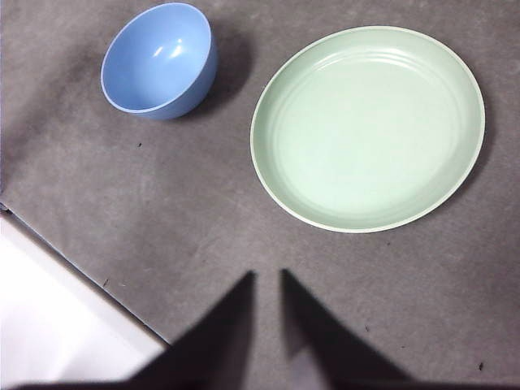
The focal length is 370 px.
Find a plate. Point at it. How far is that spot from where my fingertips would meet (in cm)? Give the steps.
Where the fingertips would meet: pixel (269, 281), depth ≈ 12.3 cm
Plate: pixel (367, 128), depth ≈ 34.6 cm
Ahead = object depth - fingertip depth = 34.6 - 12.3 = 22.3 cm
Right of the fingertips ≈ 9.4 cm
Down from the fingertips ≈ -9.1 cm
Straight-line distance = √(ahead² + right² + down²) = √(22.3² + 9.4² + (-9.1)²) = 25.9 cm
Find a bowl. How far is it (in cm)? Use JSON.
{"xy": [158, 61], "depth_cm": 44.6}
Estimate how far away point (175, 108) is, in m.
0.375
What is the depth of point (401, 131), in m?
0.334
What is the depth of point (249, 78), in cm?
41.5
